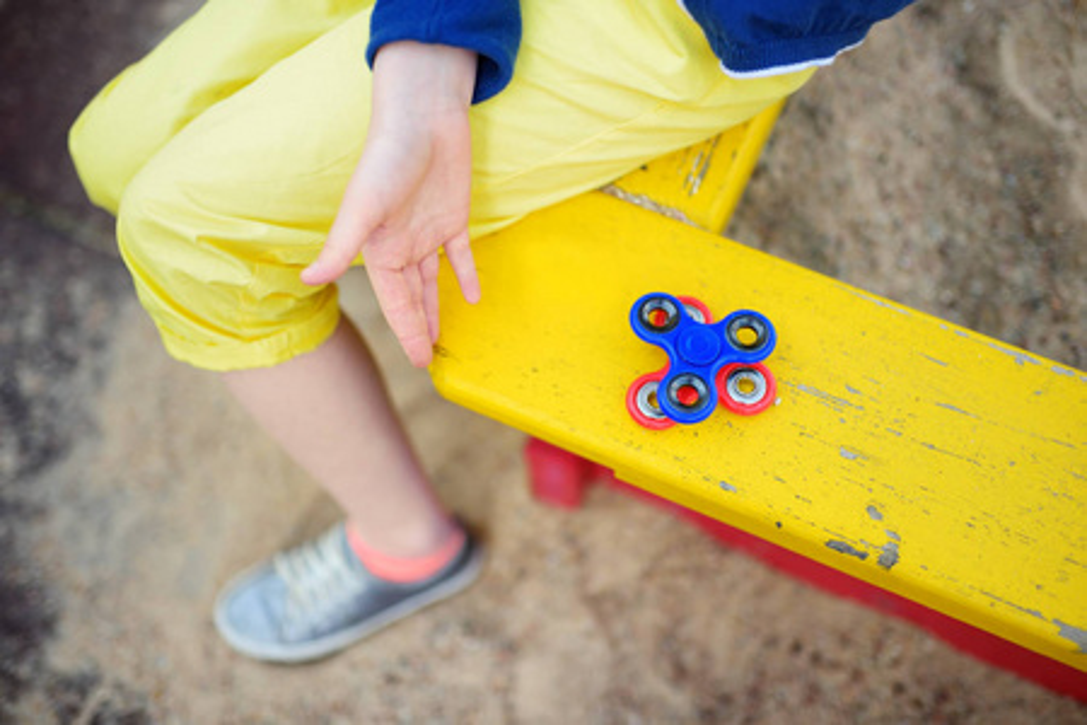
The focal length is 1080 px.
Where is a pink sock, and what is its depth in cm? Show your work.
Pixel: (404, 561)
Opposite edges: (361, 559), (460, 549)
Size in the image = sqrt((460 - 361)^2 + (559 - 549)^2) = 100 px
True size ≈ 7.1 cm
Depth = focal length * true size / size in the image = 1080 * 7.1 / 100 = 76.7 cm
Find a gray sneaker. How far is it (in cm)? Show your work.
Pixel: (324, 600)
Opposite edges: (216, 622), (479, 569)
Size in the image = sqrt((479 - 216)^2 + (622 - 569)^2) = 268 px
True size ≈ 19.8 cm
Depth = focal length * true size / size in the image = 1080 * 19.8 / 268 = 79.8 cm
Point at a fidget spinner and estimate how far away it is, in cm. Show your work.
Pixel: (701, 363)
Opposite edges: (638, 378), (769, 370)
Size in the image = sqrt((769 - 638)^2 + (378 - 370)^2) = 131 px
True size ≈ 6.5 cm
Depth = focal length * true size / size in the image = 1080 * 6.5 / 131 = 53.6 cm
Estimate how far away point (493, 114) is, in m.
0.547
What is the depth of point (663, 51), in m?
0.539
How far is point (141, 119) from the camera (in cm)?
60.7
